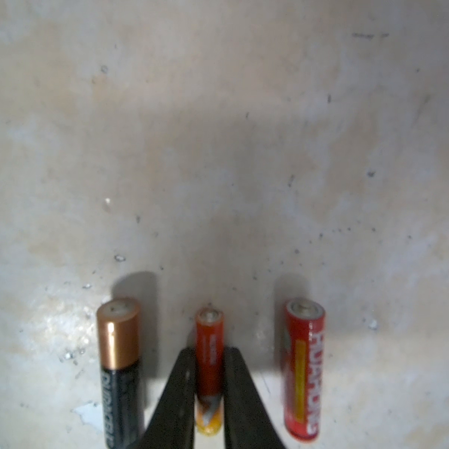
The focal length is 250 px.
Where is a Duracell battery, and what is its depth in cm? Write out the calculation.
Location: (117, 314)
Endpoints: (100, 374), (140, 372)
Size in the image = sqrt((140 - 100)^2 + (374 - 372)^2) = 40 px
True size ≈ 1.2 cm
Distance from the camera = focal length * true size / size in the image = 250 * 1.2 / 40 = 7.5 cm
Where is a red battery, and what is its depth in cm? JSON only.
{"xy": [302, 354], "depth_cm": 8.4}
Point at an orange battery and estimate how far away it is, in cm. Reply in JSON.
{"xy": [209, 317], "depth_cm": 8.6}
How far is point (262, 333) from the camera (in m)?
0.095
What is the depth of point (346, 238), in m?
0.091
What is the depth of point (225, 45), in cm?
7.6
